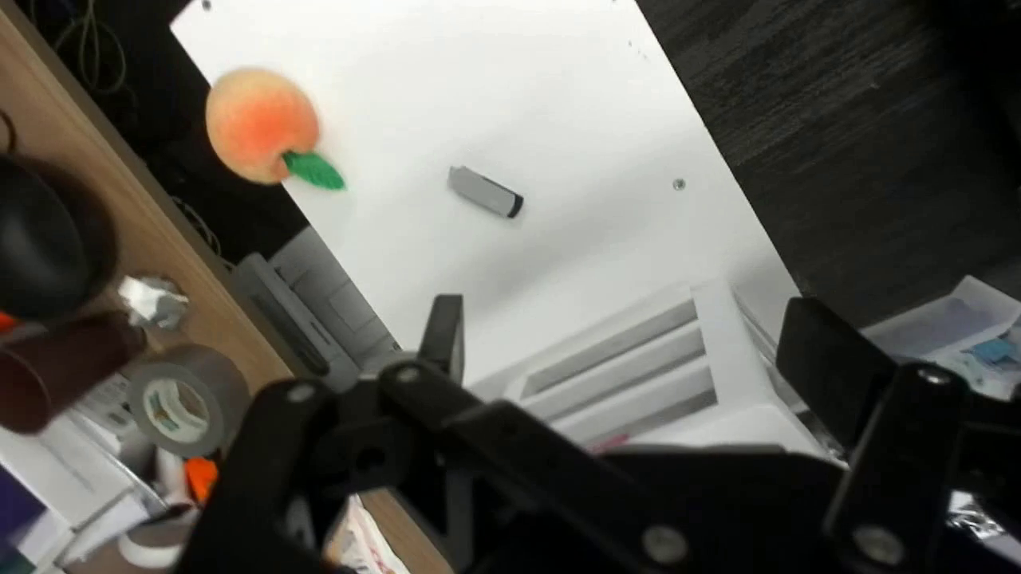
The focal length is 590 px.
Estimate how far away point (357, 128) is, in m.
0.44
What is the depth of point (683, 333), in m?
0.38
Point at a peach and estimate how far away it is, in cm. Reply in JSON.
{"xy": [260, 114], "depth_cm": 38.9}
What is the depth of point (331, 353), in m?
1.15
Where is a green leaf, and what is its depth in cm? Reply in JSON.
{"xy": [306, 164], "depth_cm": 42.8}
